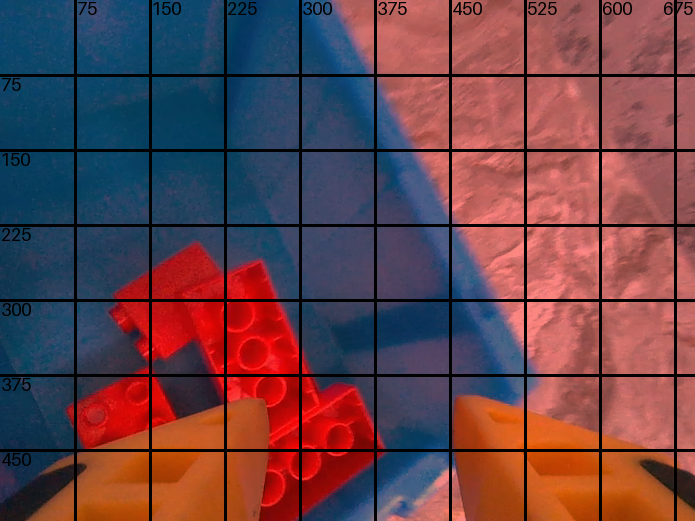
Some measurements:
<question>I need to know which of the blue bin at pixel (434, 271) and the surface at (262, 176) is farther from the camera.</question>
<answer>The more distant is the surface at (262, 176).</answer>
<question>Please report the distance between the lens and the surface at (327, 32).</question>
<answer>About 5.3 in.</answer>
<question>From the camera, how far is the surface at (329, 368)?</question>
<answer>Roughly 8.7 in from the viewpoint.</answer>
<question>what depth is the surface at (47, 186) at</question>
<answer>The camera is 7.4 in from the surface at (47, 186).</answer>
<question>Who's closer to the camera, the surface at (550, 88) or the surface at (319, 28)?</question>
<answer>The surface at (319, 28) is in front.</answer>
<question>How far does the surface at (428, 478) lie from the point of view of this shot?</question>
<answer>Roughly 6.7 in from the viewpoint.</answer>
